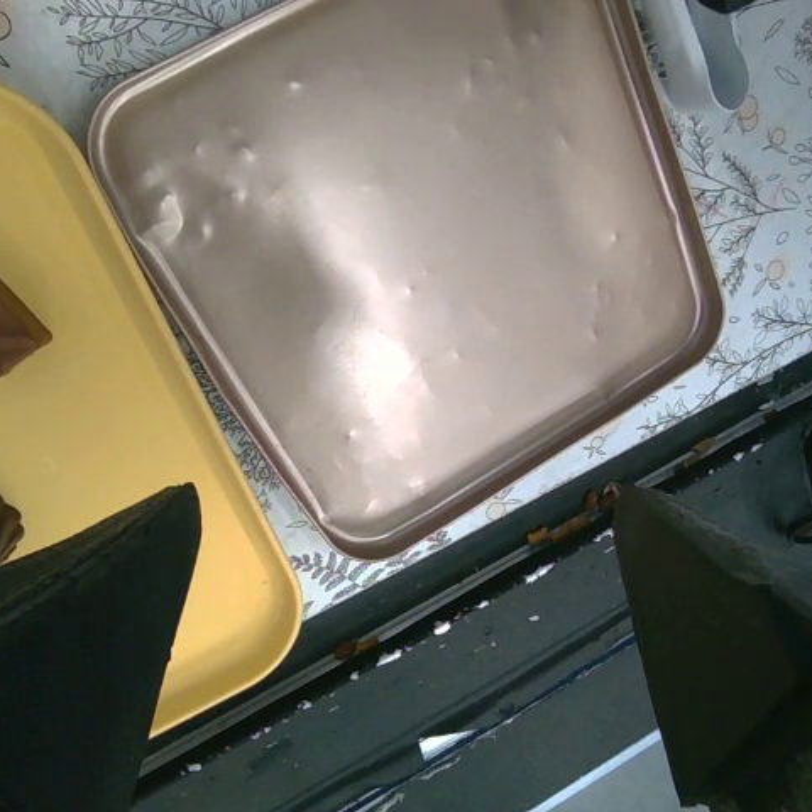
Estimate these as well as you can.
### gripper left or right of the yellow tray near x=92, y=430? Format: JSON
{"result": "right"}

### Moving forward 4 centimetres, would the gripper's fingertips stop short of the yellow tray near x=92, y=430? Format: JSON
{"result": true}

